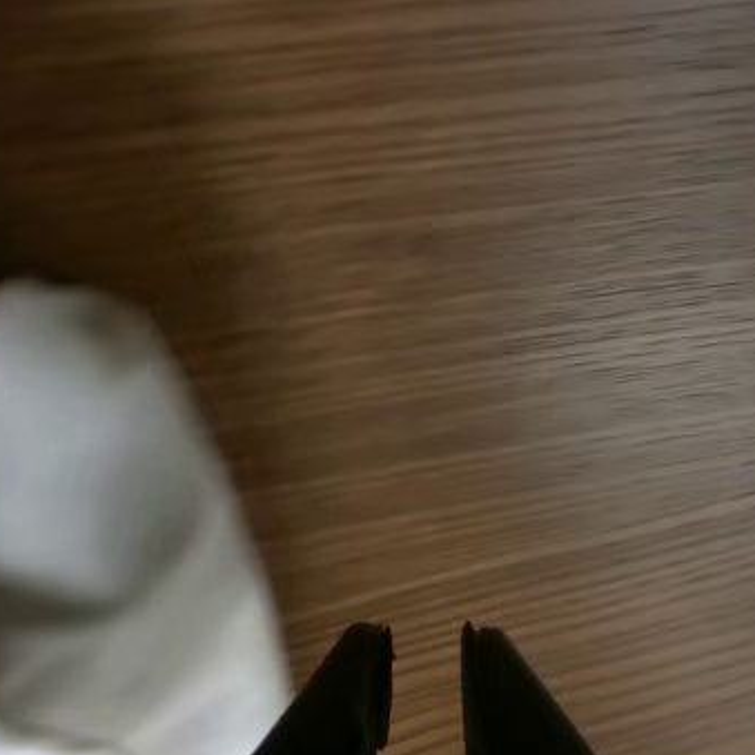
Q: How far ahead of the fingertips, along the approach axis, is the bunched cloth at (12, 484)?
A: 2.8 cm
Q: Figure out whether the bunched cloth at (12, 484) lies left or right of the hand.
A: Left
